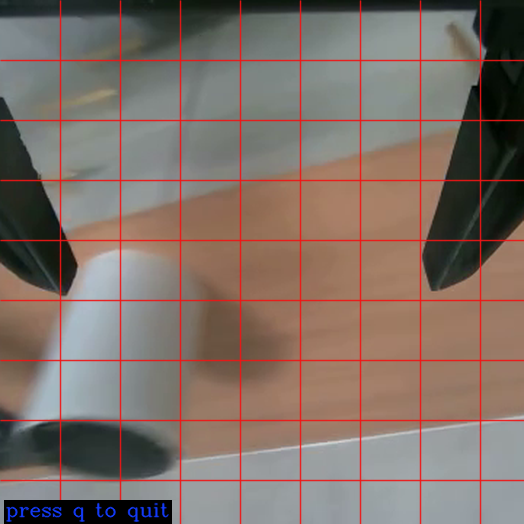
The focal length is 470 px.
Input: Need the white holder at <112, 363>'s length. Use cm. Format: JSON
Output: {"estimate_cm": 22.5}
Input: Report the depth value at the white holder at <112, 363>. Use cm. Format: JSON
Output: {"estimate_cm": 41.2}
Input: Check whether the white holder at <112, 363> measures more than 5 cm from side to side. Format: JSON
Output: {"estimate": true}
